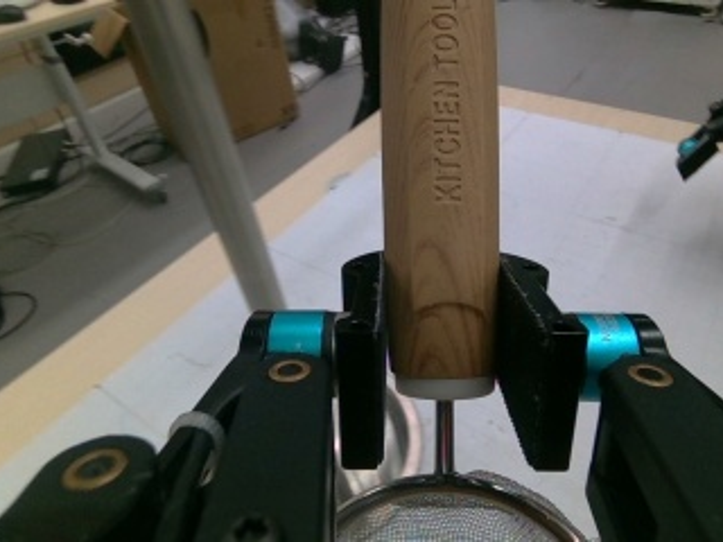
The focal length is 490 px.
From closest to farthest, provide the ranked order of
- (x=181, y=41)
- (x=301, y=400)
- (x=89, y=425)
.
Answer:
(x=301, y=400) < (x=181, y=41) < (x=89, y=425)

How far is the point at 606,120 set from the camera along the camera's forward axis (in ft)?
2.154

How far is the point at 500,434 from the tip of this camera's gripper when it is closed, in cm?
26.5

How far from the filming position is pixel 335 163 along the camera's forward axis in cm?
65.1

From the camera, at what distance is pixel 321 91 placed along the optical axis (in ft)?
7.798

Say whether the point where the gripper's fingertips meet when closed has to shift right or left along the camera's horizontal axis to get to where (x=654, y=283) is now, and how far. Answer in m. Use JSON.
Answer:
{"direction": "right", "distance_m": 0.247}

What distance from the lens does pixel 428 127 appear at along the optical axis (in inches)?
3.63

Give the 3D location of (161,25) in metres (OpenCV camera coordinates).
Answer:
(-0.064, -0.078, 0.160)

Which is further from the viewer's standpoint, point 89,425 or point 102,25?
point 102,25

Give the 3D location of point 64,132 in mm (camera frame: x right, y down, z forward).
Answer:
(-1270, -597, 2179)

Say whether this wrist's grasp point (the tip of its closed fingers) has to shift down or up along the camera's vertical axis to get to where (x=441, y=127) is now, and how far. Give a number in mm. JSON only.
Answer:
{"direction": "up", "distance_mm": 35}

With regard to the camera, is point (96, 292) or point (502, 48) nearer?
point (96, 292)

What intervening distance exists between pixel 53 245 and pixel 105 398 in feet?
5.003

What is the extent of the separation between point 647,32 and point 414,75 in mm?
3067

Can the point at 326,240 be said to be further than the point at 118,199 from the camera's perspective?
No

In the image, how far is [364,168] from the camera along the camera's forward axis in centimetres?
61.0

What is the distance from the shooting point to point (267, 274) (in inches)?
8.98

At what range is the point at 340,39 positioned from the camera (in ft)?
7.978

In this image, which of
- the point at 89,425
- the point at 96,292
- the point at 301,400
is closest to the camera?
the point at 301,400

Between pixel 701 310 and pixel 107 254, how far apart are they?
1.648 m

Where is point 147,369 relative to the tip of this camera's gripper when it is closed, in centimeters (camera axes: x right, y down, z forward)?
(-19.4, 7.5, 30.8)

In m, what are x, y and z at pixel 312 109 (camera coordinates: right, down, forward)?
(-0.217, -0.737, 2.253)

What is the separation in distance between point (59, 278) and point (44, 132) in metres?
1.005

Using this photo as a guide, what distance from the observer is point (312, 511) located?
4.8 cm

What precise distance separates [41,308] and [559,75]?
2220mm

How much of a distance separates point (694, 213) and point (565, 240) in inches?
5.74

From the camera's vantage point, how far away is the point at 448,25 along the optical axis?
0.301 ft
